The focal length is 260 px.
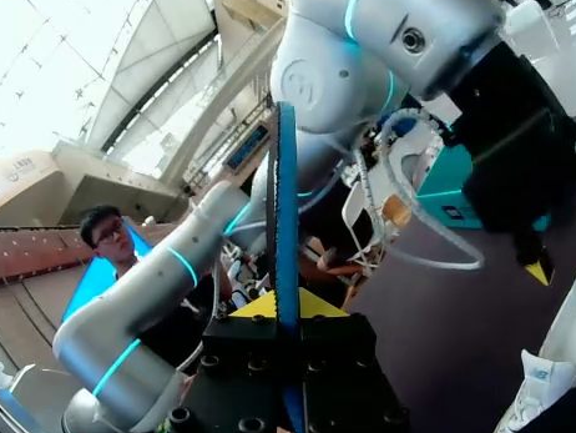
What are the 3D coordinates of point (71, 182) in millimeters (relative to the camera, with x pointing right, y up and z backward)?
(-4872, 622, -4385)

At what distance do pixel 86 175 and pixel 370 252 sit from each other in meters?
5.943

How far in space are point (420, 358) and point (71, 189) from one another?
6521 millimetres

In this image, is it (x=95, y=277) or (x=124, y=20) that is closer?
(x=95, y=277)

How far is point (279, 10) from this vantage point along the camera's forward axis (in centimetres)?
602.2

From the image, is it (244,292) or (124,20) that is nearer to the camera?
(244,292)

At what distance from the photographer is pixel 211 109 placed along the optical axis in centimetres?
726.3

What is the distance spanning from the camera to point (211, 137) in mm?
7799

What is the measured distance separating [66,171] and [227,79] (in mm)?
5209

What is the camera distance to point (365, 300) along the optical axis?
2.684ft

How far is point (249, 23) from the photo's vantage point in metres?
6.251

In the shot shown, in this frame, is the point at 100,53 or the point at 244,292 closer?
the point at 244,292

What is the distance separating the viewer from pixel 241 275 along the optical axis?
3.145 meters

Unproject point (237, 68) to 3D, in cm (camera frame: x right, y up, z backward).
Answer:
(-152.5, 437.6, -680.2)

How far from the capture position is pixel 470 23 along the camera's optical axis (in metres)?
0.082

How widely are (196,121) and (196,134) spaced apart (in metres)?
0.391

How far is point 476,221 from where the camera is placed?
509 millimetres

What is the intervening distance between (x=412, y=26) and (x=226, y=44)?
8879 millimetres

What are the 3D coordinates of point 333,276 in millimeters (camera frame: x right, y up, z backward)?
(419, -559, -2370)

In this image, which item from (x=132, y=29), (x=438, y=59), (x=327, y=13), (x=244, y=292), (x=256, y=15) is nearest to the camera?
(x=438, y=59)

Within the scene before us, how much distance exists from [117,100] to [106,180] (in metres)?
2.191

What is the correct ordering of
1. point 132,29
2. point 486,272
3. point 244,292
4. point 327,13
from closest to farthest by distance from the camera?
point 327,13 → point 486,272 → point 244,292 → point 132,29

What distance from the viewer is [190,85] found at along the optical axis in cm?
706.4
